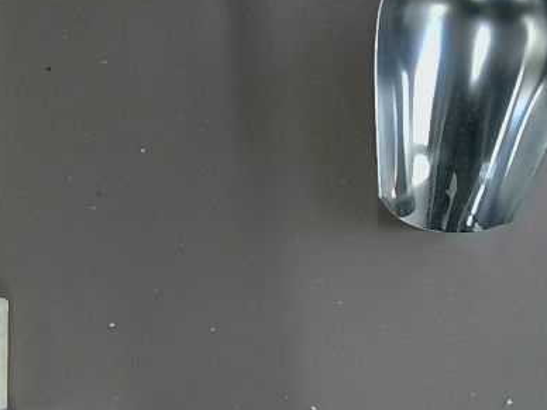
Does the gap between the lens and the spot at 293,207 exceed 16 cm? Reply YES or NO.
YES.
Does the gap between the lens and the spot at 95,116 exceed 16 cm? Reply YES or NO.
YES.
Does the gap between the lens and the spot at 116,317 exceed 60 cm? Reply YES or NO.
NO.
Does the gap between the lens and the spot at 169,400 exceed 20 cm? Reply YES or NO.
YES.
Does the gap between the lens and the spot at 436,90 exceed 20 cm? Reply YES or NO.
YES.
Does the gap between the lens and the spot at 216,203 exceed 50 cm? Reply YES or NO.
NO.
